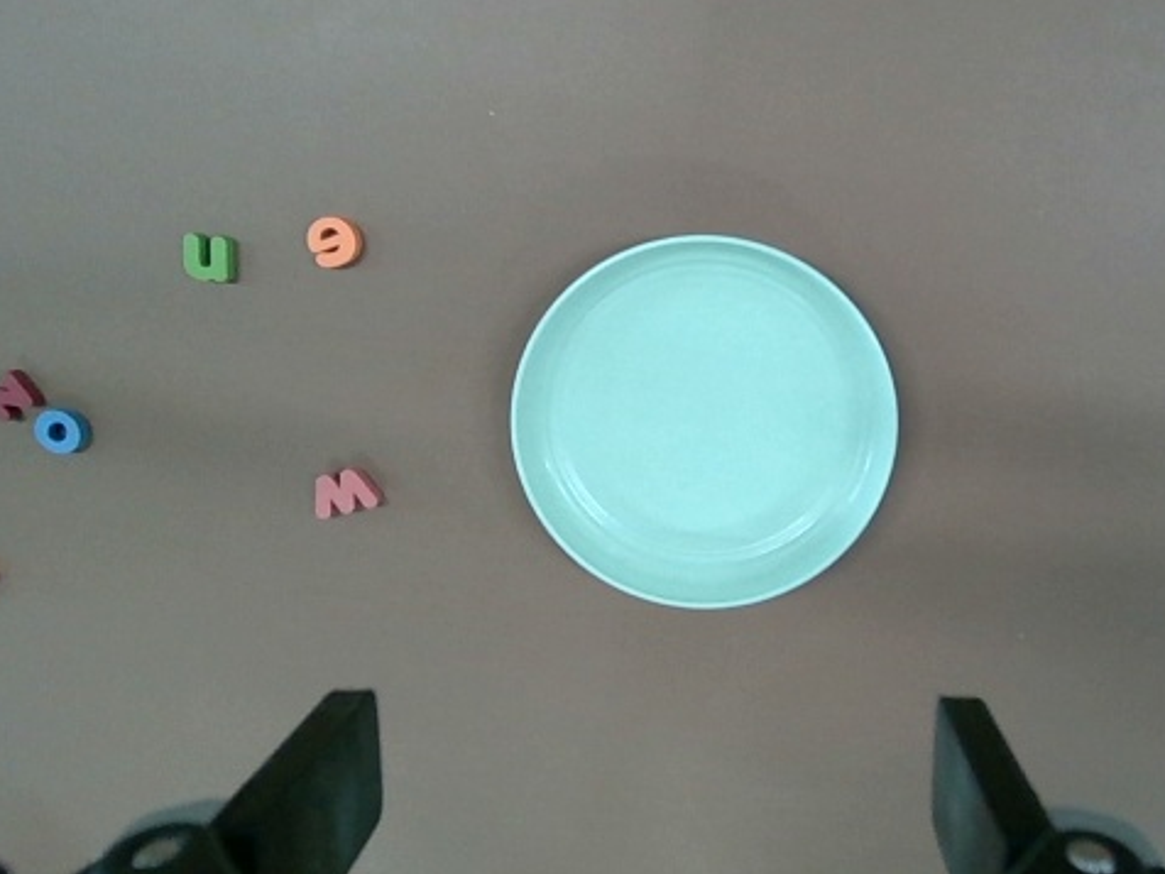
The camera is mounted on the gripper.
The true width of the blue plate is 19.8 cm.
